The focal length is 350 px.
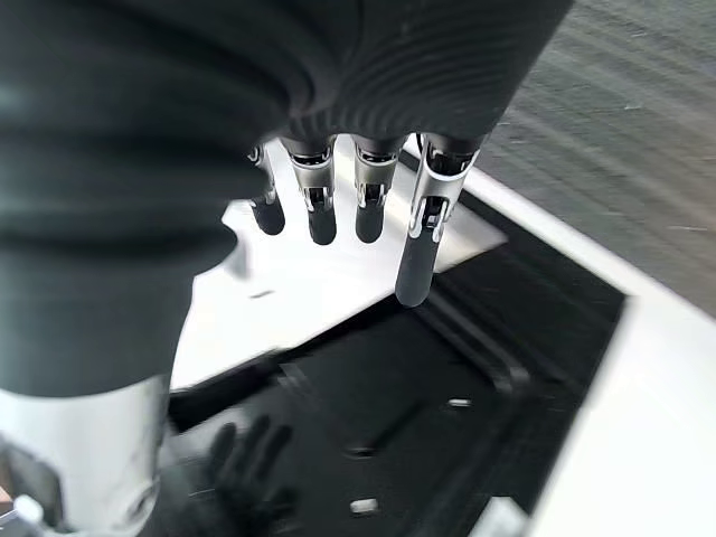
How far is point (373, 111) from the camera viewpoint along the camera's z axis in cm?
7.2

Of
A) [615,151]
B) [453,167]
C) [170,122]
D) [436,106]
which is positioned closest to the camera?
[170,122]

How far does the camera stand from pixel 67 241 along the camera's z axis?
0.05 metres

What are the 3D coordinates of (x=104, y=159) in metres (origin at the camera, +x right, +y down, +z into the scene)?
(-0.029, -0.016, 0.044)

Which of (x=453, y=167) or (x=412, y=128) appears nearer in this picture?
(x=412, y=128)

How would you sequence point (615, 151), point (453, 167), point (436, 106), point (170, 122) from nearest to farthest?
point (170, 122) → point (436, 106) → point (453, 167) → point (615, 151)

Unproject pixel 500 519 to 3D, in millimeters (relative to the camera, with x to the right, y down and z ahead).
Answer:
(82, 119, 183)

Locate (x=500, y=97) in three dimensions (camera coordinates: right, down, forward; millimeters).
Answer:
(34, -41, 76)

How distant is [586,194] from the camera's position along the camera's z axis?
51.8 centimetres

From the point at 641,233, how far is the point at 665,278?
0.226 feet

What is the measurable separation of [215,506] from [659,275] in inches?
23.89

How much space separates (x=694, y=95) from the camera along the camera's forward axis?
41.3 cm

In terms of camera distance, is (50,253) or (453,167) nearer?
(50,253)

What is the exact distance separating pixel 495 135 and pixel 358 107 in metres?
0.61

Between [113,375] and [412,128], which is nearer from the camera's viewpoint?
[113,375]

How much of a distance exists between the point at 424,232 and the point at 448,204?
1.2cm

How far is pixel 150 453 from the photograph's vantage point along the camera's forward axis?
0.239ft

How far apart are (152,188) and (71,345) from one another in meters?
0.03

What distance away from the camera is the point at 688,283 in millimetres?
469

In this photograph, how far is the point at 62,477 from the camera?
6.4 cm

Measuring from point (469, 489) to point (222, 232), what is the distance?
196 millimetres

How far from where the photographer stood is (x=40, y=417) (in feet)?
0.19

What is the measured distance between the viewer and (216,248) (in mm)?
64
